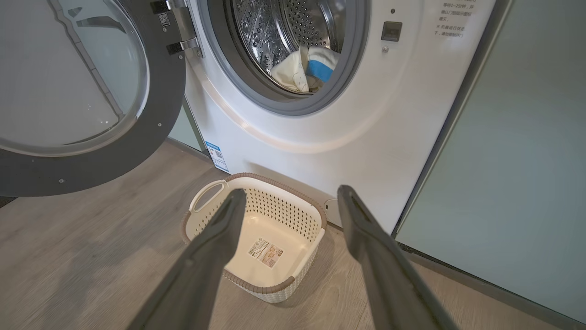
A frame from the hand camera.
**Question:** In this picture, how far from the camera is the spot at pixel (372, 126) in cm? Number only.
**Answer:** 35.0

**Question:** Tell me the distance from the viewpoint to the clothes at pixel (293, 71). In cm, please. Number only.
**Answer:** 52.5

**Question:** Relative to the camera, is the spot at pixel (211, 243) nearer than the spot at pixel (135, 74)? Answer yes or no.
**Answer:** Yes

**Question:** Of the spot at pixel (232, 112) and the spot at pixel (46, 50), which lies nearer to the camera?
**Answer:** spot at pixel (46, 50)

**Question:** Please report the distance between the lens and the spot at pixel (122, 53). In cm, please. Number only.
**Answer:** 39.1

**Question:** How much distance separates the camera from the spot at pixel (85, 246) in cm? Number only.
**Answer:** 62.5

